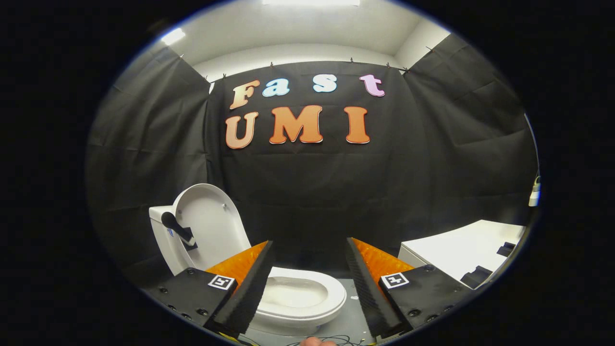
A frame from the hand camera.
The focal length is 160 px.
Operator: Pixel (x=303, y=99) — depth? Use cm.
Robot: 117.4 cm
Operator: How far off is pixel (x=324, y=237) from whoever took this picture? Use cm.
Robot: 113.1 cm
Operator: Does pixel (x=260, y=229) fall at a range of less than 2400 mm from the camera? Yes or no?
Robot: yes
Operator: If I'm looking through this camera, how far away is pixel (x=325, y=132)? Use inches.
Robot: 44.6 in
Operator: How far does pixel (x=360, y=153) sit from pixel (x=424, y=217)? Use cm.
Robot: 79.5 cm
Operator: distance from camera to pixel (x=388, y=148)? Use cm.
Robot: 103.9 cm
